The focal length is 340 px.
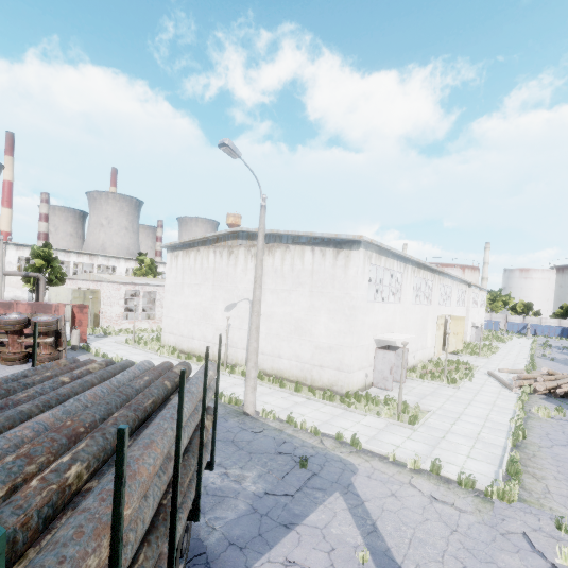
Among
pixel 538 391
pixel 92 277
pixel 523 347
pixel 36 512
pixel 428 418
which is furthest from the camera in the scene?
pixel 523 347

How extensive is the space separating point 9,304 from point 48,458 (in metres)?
26.7

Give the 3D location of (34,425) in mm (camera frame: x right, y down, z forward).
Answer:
(-2438, 1385, 3228)

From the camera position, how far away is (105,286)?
35270 mm

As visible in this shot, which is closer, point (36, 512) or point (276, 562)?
point (36, 512)

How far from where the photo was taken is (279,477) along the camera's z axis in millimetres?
9047

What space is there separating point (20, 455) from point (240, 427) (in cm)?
1057

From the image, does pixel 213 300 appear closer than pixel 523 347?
Yes

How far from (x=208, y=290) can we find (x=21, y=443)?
21.1m

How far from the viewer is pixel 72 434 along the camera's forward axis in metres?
3.12

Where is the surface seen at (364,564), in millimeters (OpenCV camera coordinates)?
(1554, 5402, 6254)

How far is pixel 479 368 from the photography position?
27584 millimetres

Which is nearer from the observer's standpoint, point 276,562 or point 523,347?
point 276,562

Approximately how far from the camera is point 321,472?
31.2 feet

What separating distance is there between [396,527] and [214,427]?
16.1 ft

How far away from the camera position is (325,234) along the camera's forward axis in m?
17.8

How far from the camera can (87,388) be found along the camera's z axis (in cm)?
484

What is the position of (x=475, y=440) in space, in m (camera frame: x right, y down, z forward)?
(7.31, 5.99, 12.74)

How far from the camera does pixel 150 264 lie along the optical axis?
5393 cm

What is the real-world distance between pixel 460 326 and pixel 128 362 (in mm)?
37123

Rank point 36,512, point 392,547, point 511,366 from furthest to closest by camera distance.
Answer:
1. point 511,366
2. point 392,547
3. point 36,512

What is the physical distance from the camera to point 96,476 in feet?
9.73

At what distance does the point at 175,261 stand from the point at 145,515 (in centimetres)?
2499
